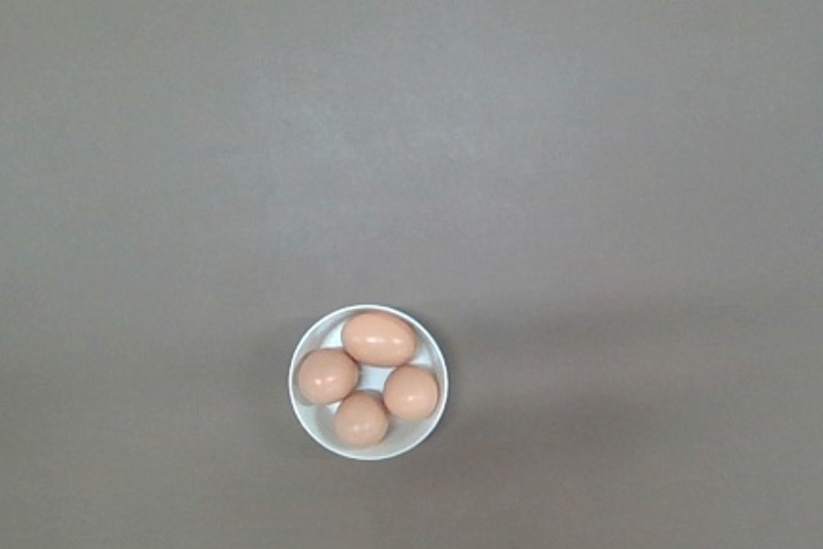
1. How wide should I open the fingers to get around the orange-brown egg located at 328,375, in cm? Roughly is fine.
It's about 4 cm across.
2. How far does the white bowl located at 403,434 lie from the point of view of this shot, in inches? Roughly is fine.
Around 22 in.
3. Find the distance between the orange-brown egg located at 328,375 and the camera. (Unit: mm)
The orange-brown egg located at 328,375 sits about 545 mm away.
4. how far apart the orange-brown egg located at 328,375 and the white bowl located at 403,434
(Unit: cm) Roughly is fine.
Close to 7 cm.
